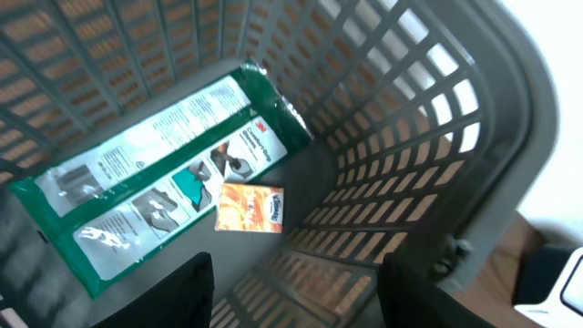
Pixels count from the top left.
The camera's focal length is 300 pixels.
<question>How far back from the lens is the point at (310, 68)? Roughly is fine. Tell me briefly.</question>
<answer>The point at (310, 68) sits 0.34 m from the camera.</answer>
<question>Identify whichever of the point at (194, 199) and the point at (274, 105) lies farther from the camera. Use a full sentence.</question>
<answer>Of the pair the point at (194, 199) and the point at (274, 105), the one farther out is the point at (274, 105).</answer>
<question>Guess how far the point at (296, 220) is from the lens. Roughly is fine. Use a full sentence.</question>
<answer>The camera is separated from the point at (296, 220) by 0.36 m.</answer>
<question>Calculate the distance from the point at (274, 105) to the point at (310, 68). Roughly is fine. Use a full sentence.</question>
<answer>distance from the point at (274, 105) to the point at (310, 68) is roughly 0.08 m</answer>
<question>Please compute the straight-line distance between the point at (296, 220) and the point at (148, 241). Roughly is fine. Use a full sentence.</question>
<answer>A straight line from the point at (296, 220) to the point at (148, 241) would be 0.17 m long.</answer>
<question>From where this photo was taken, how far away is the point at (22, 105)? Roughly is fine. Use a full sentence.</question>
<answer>Looking through the camera, the point at (22, 105) is about 0.23 m away.</answer>
